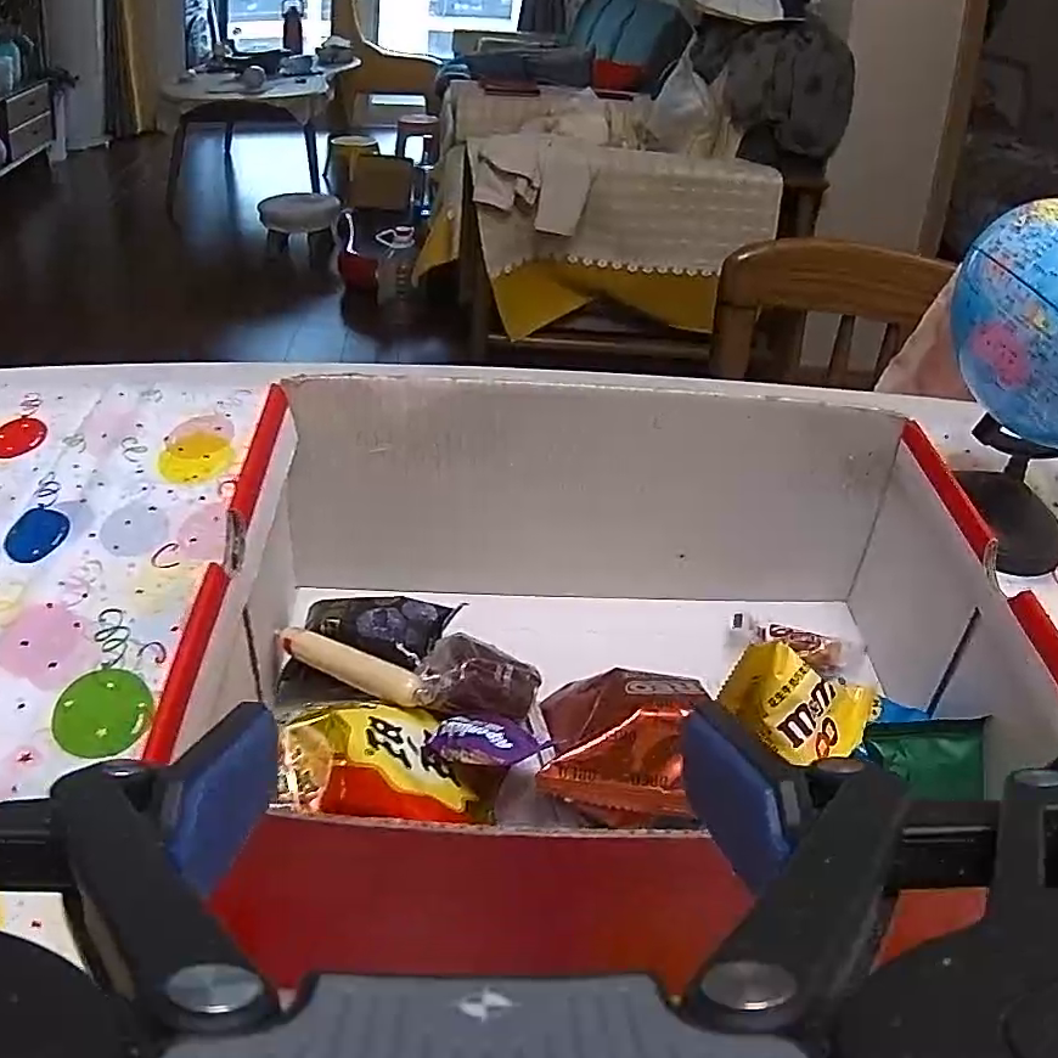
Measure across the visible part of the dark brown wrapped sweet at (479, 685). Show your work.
Physical span ≈ 4.0 cm
Edge pixels: (423, 660), (531, 710)
Span in the image = √((531 − 423)² + (710 − 660)²) = 119 px
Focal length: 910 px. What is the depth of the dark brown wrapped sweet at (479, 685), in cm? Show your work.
Depth = focal length × physical span ÷ span in the image = 910 × 4.0 ÷ 119 = 30.6 cm
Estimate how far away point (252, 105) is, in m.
3.085
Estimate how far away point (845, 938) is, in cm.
6.5
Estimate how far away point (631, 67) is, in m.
2.685
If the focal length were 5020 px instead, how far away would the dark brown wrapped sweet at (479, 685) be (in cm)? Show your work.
Depth = focal length × physical span ÷ span in the image = 5020 × 4.0 ÷ 119 = 168.7 cm
